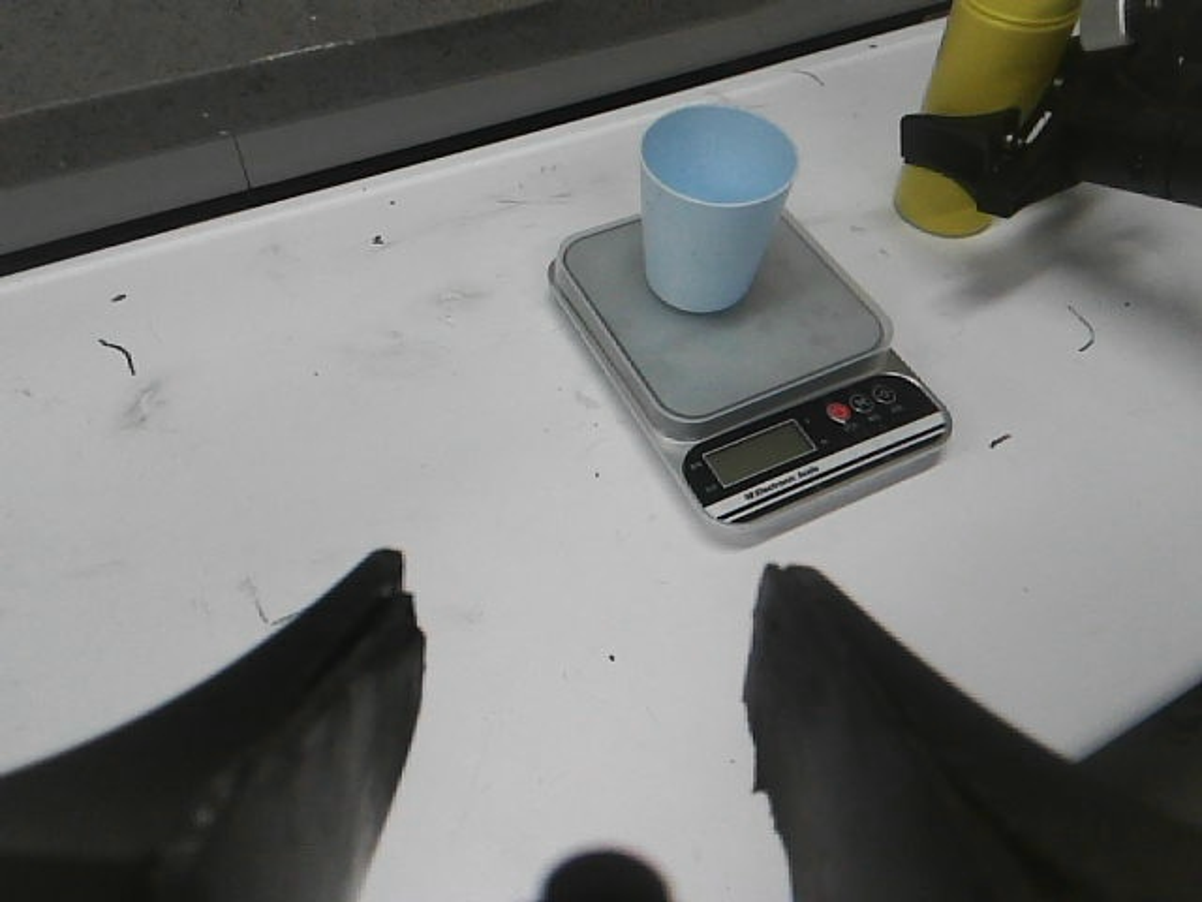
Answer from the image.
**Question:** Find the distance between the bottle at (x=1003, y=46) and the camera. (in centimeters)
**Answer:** about 48.7 cm

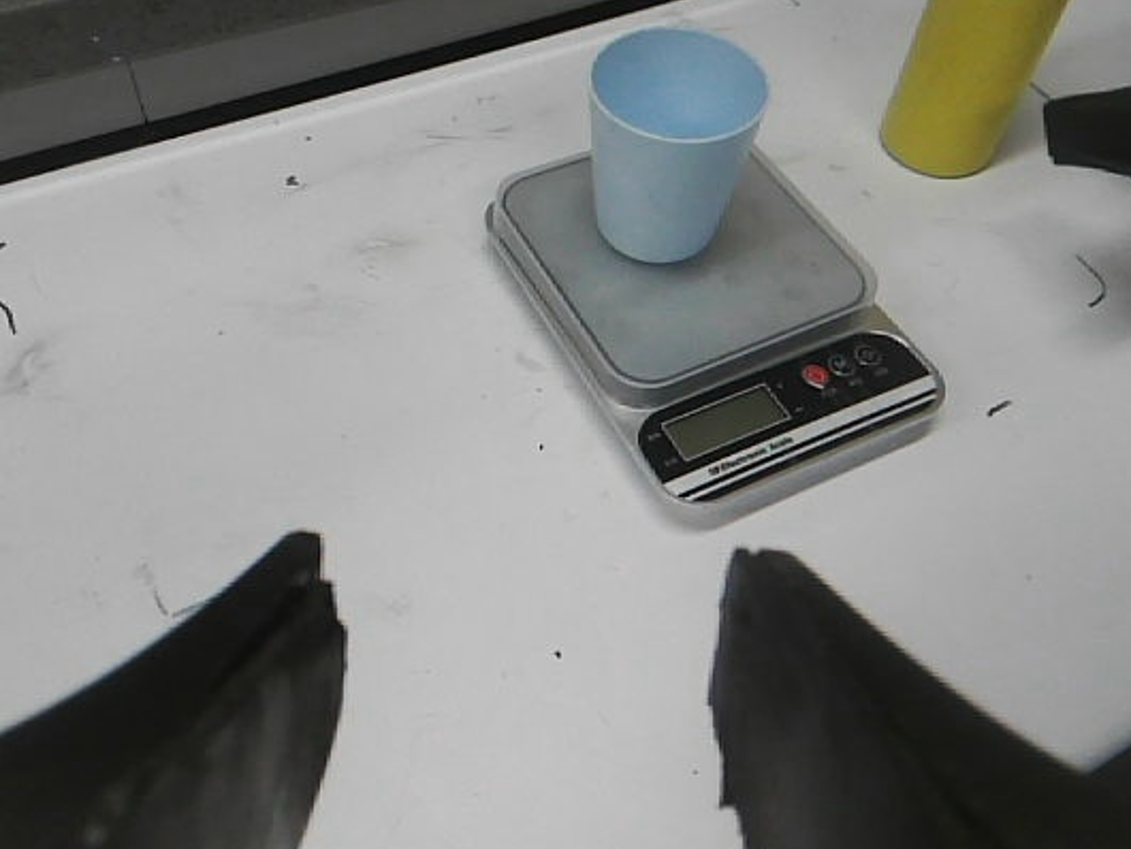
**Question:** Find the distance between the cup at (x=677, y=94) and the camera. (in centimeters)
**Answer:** about 47.3 cm

